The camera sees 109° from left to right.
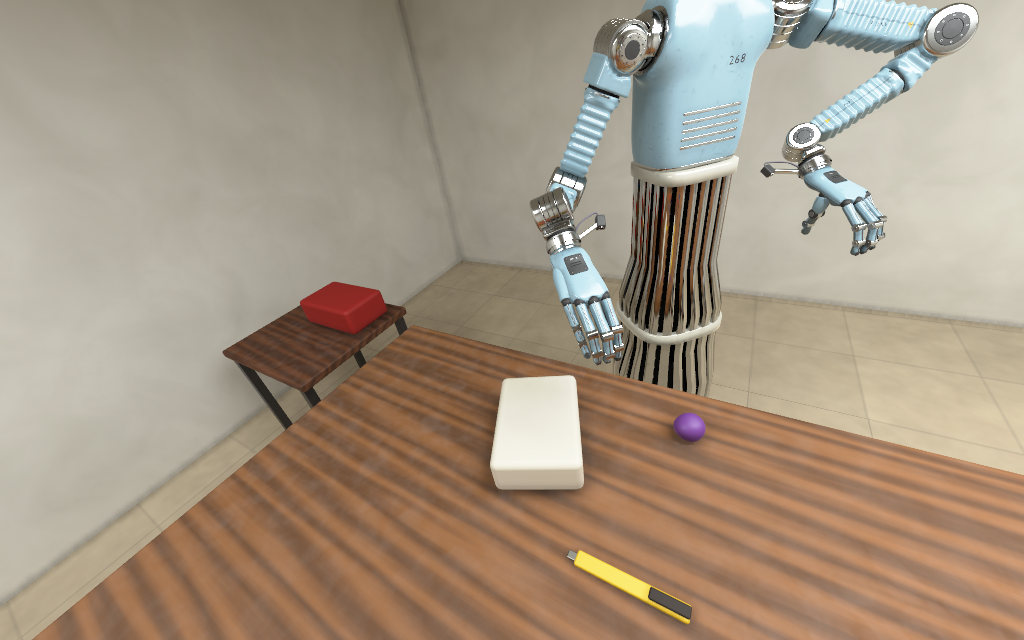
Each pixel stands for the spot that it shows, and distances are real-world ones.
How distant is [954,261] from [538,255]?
2437mm

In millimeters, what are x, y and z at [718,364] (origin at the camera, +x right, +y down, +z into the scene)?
(1129, 243, 2019)

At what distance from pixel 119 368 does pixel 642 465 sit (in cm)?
225.8

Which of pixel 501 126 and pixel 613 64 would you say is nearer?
pixel 613 64

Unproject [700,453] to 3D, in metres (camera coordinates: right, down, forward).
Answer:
(0.388, 0.275, 0.761)

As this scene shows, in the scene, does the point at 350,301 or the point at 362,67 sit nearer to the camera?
the point at 350,301

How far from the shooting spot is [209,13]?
1739 millimetres

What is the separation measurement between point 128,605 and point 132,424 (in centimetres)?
153.9

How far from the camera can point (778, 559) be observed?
1.940 ft

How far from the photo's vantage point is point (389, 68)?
2613mm

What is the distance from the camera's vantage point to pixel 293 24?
2.048m

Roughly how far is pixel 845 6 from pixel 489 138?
2326 millimetres

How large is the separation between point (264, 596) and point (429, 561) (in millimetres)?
298

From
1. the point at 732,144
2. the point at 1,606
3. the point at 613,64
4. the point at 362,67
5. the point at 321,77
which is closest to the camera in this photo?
the point at 613,64

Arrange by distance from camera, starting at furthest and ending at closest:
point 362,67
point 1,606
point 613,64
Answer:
point 362,67, point 1,606, point 613,64

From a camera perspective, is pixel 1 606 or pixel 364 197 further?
pixel 364 197

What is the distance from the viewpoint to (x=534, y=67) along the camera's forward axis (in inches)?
93.89

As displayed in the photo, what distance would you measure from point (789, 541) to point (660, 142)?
2.760ft

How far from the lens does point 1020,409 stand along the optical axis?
5.104 ft

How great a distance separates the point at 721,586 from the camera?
573 mm

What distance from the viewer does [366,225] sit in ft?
8.772

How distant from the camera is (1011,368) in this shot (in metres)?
1.727

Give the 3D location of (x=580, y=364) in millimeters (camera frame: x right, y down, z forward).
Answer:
(404, 263, 2181)
